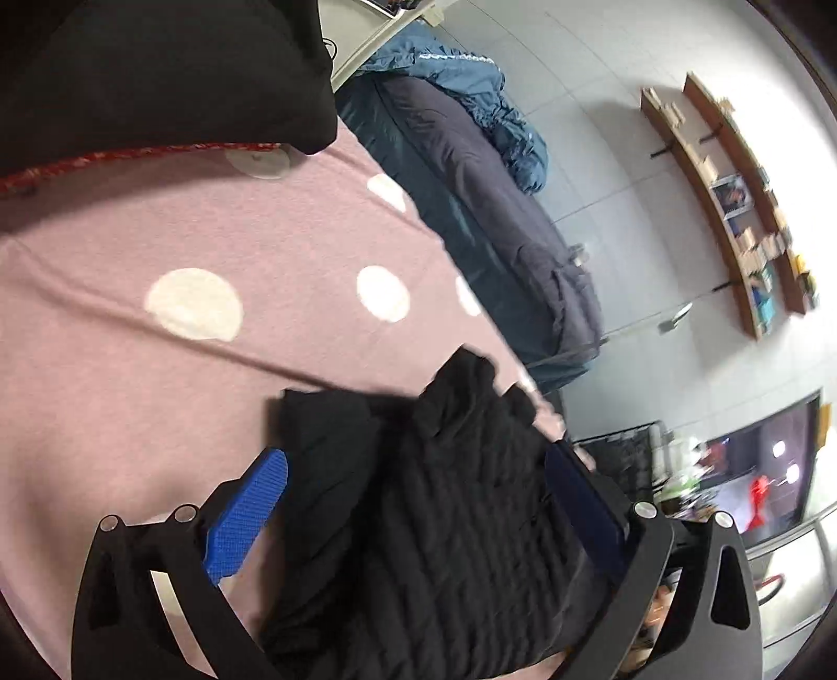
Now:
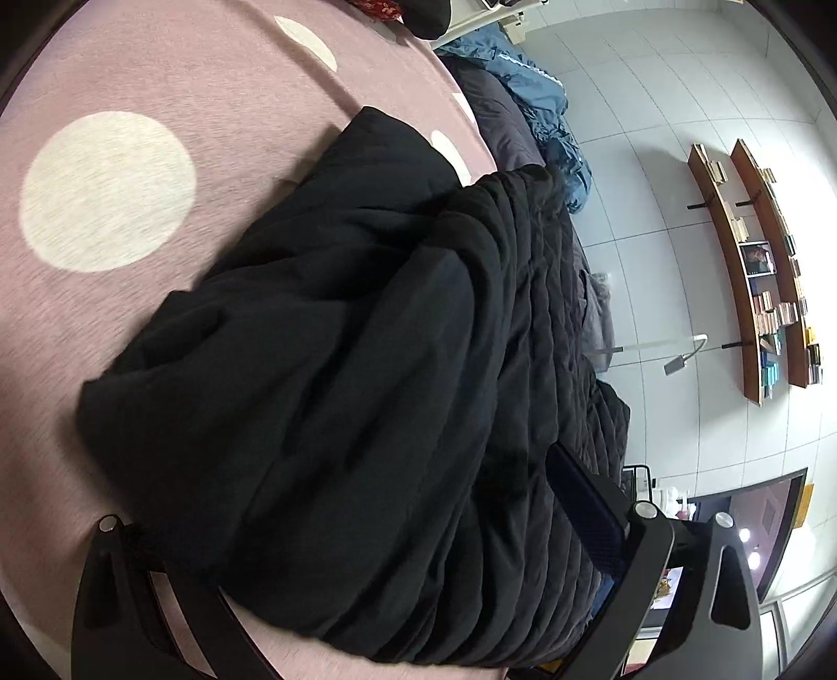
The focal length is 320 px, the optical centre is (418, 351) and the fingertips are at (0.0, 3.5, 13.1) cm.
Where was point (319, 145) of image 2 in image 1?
[270, 425]
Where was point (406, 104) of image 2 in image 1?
[323, 271]
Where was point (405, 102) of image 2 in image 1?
[321, 268]
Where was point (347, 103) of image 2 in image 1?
[270, 366]
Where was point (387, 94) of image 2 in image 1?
[299, 281]
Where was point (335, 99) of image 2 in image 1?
[256, 366]
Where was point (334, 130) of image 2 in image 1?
[275, 401]
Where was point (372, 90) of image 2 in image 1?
[282, 296]
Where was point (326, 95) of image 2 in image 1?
[247, 368]
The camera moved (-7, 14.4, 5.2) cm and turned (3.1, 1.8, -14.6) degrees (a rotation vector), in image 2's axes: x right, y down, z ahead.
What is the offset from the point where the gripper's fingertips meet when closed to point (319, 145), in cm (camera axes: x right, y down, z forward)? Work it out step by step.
Same point in image 1: (270, 425)
Lens distortion: too large to triangulate
Depth ≈ 13.7 cm
Right of the camera ≈ -5.2 cm
Down from the camera ≈ -10.8 cm
Offset = (right, down, depth) − fingertips = (-5.2, -10.8, 13.7) − (0.0, 3.5, 13.1) = (-5.2, -14.3, 0.6) cm
Between the fingers? no
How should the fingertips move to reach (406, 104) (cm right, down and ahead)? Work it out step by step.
Same point in image 1: (323, 271)
Lens distortion: too large to triangulate
Depth ≈ 21.9 cm
Right of the camera ≈ -1.0 cm
Down from the camera ≈ -21.6 cm
Offset = (right, down, depth) − fingertips = (-1.0, -21.6, 21.9) − (0.0, 3.5, 13.1) = (-1.0, -25.1, 8.8) cm
Between the fingers? no
